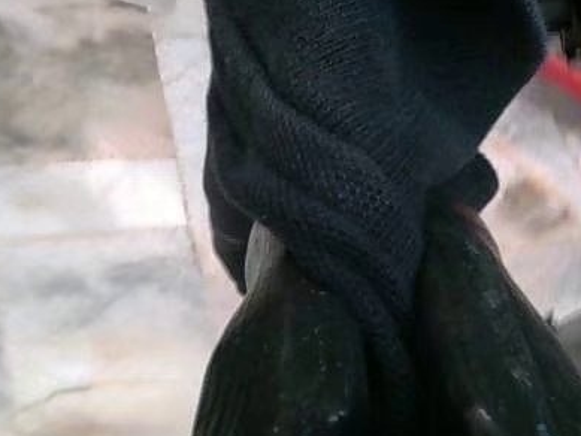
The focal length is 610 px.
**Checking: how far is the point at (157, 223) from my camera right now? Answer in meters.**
Approximately 0.890 m.

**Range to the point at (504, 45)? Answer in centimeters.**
Approximately 7.6 cm.

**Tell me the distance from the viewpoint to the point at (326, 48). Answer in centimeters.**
Approximately 6.9 cm.

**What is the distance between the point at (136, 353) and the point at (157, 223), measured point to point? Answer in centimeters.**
Approximately 18.3 cm.

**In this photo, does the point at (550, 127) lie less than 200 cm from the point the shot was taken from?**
Yes.

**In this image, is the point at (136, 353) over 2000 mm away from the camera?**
No.

